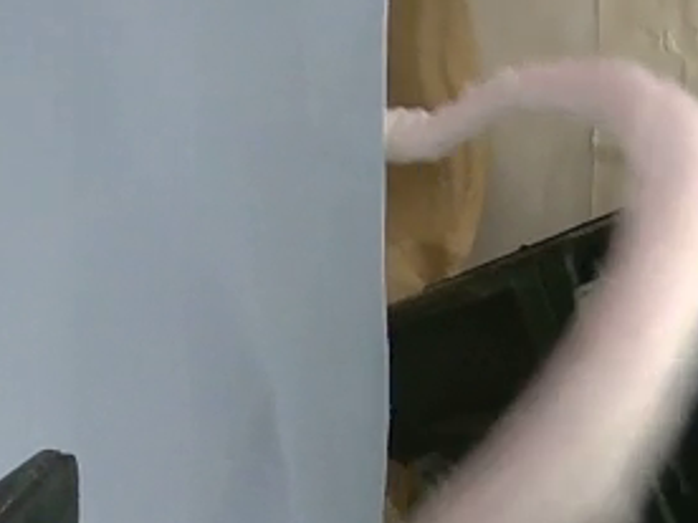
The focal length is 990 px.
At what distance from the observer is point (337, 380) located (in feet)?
0.50

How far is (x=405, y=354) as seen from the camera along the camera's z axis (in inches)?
7.04

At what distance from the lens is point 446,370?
0.562 ft

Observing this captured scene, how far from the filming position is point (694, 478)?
0.438ft

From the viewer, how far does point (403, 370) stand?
180mm

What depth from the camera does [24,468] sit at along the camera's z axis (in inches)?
5.15
